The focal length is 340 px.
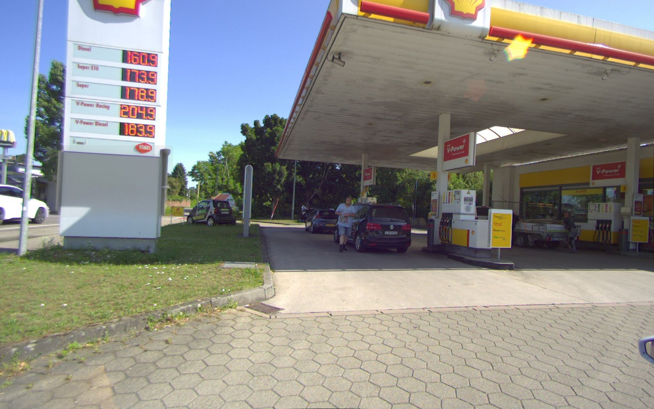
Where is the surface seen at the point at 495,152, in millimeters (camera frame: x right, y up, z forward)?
(9405, 2988, 19057)

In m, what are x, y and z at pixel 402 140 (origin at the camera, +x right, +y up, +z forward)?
(3.75, 3.29, 17.35)

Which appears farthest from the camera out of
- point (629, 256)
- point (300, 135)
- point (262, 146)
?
point (262, 146)

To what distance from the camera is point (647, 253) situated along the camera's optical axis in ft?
42.8

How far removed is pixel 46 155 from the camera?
57.4 metres

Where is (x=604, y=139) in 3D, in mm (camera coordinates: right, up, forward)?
(12223, 2871, 14913)

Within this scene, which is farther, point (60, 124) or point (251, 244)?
point (251, 244)

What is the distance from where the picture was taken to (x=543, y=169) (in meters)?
19.5

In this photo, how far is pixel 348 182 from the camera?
133 feet

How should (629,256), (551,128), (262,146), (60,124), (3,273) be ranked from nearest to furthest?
1. (3,273)
2. (60,124)
3. (629,256)
4. (551,128)
5. (262,146)

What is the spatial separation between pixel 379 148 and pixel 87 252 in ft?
51.3

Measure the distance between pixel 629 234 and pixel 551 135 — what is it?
491 centimetres

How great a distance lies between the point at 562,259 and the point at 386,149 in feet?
37.7

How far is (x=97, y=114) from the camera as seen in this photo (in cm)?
765

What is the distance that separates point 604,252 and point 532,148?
628 cm

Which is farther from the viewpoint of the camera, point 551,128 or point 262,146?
point 262,146

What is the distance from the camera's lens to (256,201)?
39.1m

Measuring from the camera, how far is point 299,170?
142 ft

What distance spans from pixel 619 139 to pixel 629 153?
1394 millimetres

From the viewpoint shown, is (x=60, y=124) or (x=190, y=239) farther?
(x=190, y=239)

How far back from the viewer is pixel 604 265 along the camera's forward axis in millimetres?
9636

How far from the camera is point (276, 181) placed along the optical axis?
3661cm

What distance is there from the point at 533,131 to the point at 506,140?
175 cm
